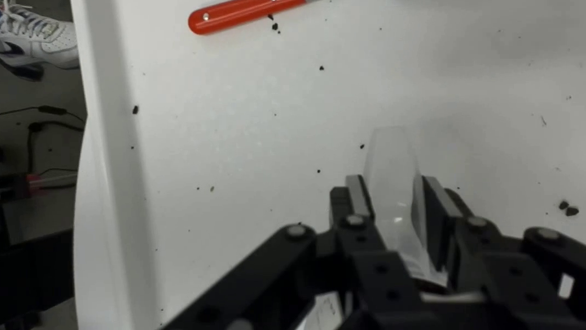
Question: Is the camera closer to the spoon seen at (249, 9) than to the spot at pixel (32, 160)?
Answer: Yes.

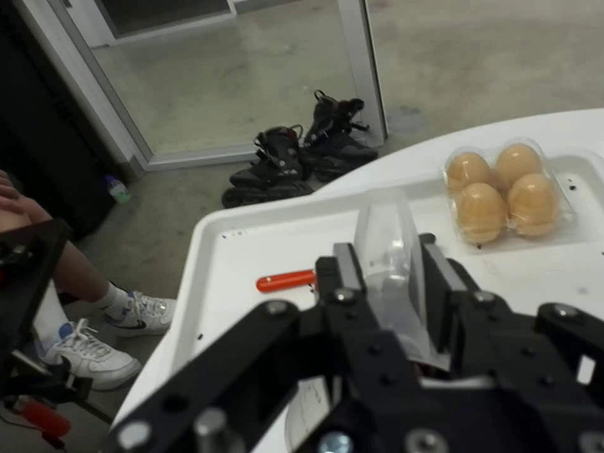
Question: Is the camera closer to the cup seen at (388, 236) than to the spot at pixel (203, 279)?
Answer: Yes.

